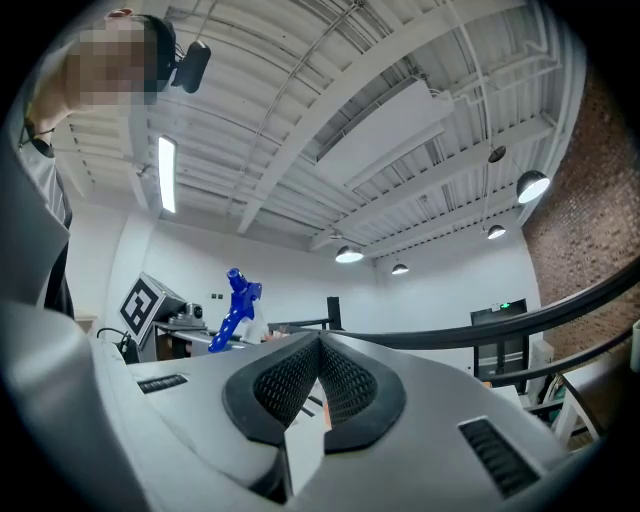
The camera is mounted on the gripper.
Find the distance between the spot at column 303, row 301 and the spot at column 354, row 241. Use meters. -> 2.52 m
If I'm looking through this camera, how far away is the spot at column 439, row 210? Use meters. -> 3.42 m
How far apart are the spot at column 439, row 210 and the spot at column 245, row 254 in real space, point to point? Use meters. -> 5.26 m
